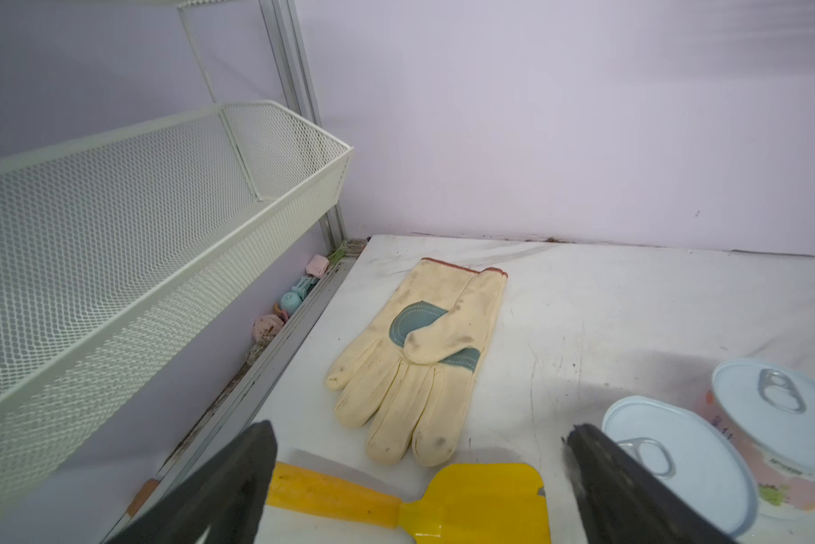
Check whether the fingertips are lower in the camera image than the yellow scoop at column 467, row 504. No
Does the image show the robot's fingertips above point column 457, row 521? Yes
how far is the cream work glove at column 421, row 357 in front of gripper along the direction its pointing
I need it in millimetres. Approximately 171 millimetres
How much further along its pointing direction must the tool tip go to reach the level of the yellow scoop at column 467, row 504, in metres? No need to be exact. Approximately 0.06 metres
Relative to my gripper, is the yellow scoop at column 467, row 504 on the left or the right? Right
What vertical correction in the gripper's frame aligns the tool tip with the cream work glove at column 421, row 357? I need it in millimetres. Down by 124 millimetres
